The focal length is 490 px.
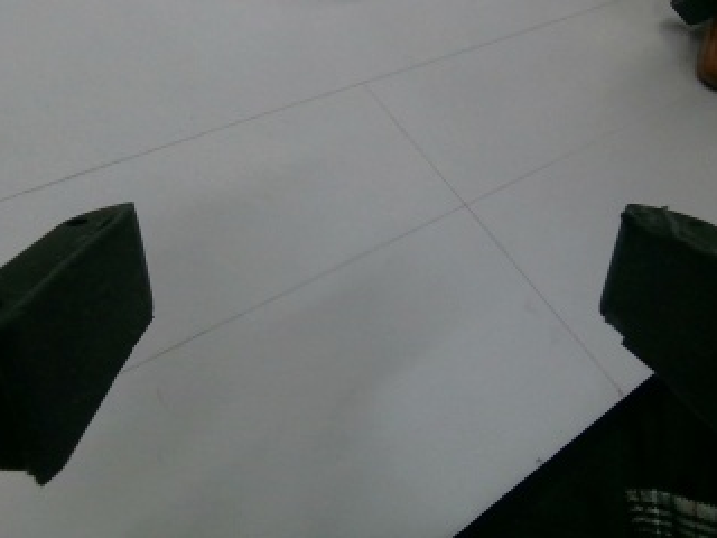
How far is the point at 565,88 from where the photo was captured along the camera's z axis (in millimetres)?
298

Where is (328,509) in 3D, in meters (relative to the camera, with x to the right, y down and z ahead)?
(-0.010, 0.082, 0.164)

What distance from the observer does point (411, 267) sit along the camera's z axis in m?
0.217

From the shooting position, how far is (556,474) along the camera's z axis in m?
0.185

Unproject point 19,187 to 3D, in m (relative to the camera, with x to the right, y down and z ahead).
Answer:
(-0.144, -0.035, 0.201)

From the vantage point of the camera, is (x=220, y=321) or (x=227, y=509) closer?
(x=227, y=509)

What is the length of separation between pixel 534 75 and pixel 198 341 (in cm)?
25.2

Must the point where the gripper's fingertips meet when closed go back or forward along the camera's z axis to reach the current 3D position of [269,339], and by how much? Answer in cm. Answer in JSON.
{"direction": "forward", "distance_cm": 8.2}

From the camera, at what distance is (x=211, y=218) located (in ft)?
0.692

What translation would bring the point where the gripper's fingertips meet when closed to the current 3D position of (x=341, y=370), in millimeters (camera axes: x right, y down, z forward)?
(-8, 44, 81)

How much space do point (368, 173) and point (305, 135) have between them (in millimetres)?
38

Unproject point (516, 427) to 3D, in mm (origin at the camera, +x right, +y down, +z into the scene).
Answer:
(62, 62, 191)

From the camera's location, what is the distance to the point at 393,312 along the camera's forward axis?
0.205 m

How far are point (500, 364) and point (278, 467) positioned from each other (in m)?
0.098

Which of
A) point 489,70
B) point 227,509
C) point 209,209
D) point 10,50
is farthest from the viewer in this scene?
point 489,70

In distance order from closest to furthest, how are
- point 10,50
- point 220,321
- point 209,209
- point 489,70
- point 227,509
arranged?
point 227,509
point 220,321
point 209,209
point 10,50
point 489,70

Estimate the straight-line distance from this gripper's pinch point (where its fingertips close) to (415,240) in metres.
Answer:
0.120

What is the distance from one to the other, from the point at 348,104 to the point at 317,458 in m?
0.179

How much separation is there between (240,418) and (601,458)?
13.9 cm

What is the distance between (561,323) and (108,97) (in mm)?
238

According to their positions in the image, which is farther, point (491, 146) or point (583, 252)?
point (491, 146)

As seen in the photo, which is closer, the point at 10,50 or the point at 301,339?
the point at 301,339

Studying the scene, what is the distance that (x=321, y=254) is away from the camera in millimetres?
212

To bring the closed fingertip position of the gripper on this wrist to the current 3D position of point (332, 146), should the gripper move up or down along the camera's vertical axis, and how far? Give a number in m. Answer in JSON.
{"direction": "up", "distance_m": 0.057}

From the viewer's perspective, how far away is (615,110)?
0.296 m

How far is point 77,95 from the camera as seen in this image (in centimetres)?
23.0

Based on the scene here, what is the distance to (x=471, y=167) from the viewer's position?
0.833ft
